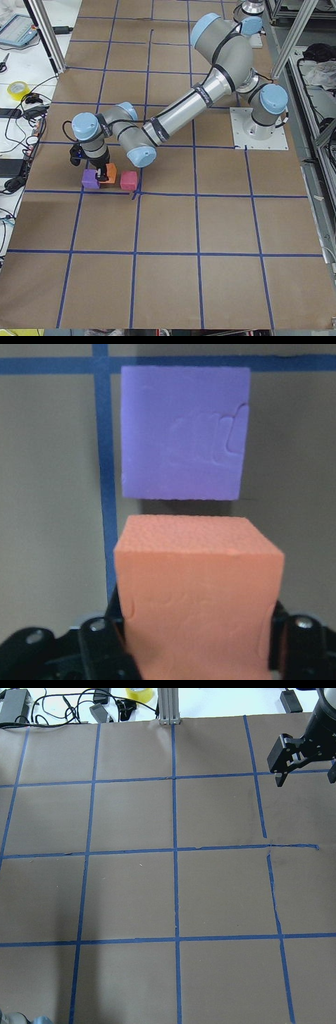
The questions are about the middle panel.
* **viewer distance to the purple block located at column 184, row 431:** 14.9 cm
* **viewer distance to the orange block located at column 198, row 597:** 11.7 cm
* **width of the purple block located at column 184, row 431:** 5.7 cm
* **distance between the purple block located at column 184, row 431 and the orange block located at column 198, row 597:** 7.4 cm
